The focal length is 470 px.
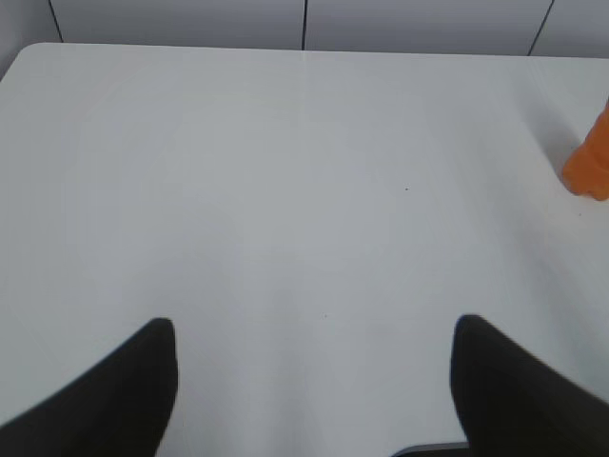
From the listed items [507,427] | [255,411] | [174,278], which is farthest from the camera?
[174,278]

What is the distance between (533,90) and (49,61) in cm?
65.6

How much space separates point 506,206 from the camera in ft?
1.602

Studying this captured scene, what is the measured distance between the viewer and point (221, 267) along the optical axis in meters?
0.417

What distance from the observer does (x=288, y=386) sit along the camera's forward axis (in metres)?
0.348

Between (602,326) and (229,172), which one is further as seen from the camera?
(229,172)

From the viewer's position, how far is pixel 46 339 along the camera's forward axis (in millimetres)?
364

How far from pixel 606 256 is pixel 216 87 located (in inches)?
18.90

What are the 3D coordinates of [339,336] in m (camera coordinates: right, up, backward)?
(0.028, -0.099, -0.377)

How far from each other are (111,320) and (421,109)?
43.6 cm

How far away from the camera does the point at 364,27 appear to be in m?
0.743

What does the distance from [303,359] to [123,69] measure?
18.52 inches

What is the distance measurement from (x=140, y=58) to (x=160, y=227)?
0.320 m

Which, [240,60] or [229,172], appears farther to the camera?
[240,60]

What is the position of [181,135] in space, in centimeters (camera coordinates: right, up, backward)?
(-14.2, 8.9, -54.1)

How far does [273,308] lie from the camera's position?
391 mm

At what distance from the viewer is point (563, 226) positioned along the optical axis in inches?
18.56

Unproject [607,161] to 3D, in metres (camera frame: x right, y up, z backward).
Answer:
(0.295, 0.050, -0.460)

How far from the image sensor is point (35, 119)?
21.61 inches

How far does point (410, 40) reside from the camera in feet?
2.495

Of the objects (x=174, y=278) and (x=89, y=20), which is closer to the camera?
(x=174, y=278)

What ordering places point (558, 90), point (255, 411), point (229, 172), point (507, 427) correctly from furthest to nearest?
point (558, 90) > point (229, 172) > point (255, 411) > point (507, 427)

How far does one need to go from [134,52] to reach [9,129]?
0.206 m
